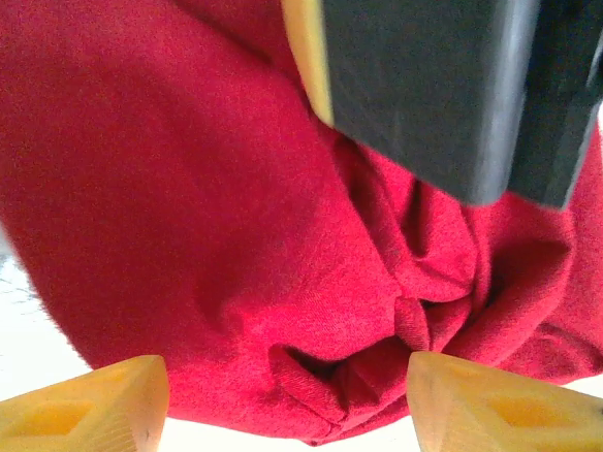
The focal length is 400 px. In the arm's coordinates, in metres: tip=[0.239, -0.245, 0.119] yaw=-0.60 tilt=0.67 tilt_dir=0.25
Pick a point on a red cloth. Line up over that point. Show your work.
Red cloth: pixel (190, 223)
Spot straight below the gripper: (220, 329)
Gap right in the picture ≈ -0.010 m
Gap up in the picture ≈ 0.037 m
Picture right, in the arm's axes = (cos(yaw), sin(yaw)) = (cos(-0.60), sin(-0.60)) = (0.825, -0.565)
Picture up, in the arm's axes = (-sin(yaw), cos(yaw)) = (0.565, 0.825)
Move = gap right * picture right + gap up * picture up = -0.010 * (0.825, -0.565) + 0.037 * (0.565, 0.825) = (0.013, 0.036) m
New position = tip + move = (0.239, -0.245) + (0.013, 0.036) = (0.252, -0.209) m
Distance to move = sqrt(0.013^2 + 0.036^2) = 0.038 m
Already lined up (within 0.02 m)? 0.038 >= 0.02, so no
